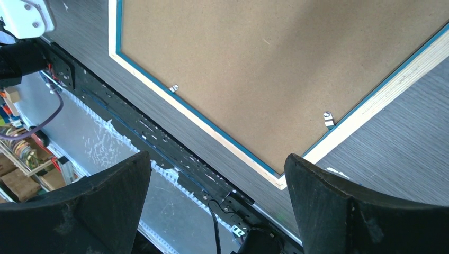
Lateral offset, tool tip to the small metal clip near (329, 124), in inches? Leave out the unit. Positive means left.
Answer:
-4.6
